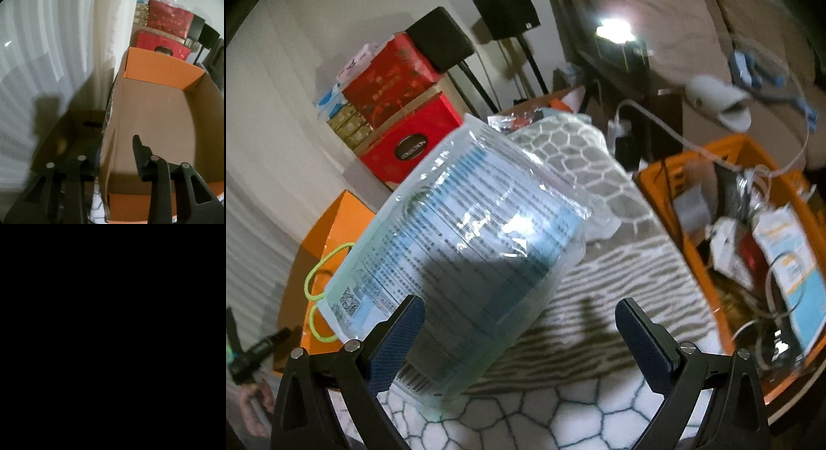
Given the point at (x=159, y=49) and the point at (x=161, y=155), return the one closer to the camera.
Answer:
point at (x=161, y=155)
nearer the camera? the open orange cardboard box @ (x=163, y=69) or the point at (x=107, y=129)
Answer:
point at (x=107, y=129)
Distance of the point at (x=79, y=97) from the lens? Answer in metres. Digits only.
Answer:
0.398
